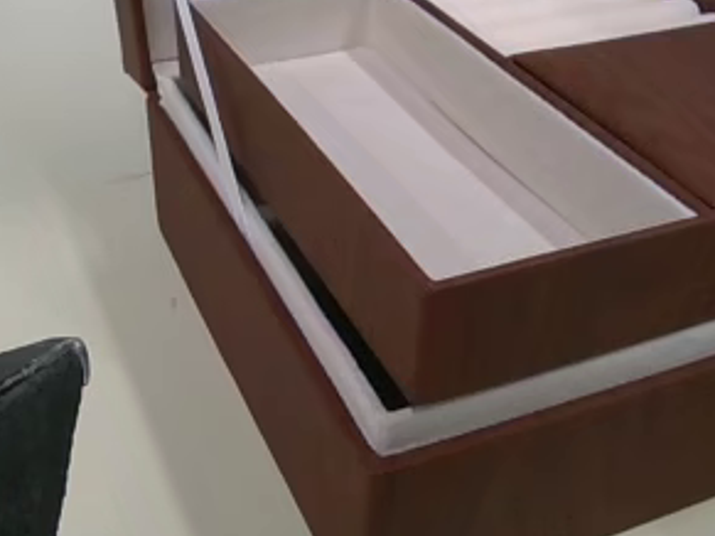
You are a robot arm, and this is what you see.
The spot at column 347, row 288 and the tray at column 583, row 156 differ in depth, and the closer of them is the spot at column 347, row 288.
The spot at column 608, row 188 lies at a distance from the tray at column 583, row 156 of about 1 cm.
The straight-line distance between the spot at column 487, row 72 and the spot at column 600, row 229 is 6 cm.
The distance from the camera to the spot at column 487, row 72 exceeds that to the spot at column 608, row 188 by 4 cm.
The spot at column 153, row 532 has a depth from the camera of 23 cm.
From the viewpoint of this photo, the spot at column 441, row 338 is 17 cm away.
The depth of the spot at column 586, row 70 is 27 cm.
